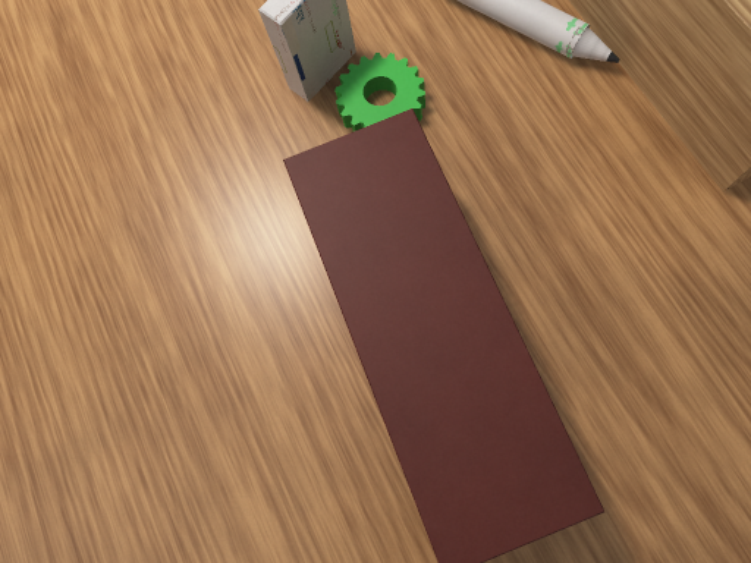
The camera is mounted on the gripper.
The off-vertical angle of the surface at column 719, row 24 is 0 degrees.
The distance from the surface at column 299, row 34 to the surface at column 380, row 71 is 5 centimeters.
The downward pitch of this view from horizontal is 73 degrees.
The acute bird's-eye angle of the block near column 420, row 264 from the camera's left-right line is 69 degrees.
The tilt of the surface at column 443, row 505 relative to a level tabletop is 0 degrees.
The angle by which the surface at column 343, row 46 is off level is 90 degrees.
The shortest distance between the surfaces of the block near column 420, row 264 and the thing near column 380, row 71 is 2 centimeters.
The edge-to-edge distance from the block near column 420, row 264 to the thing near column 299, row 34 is 6 centimeters.
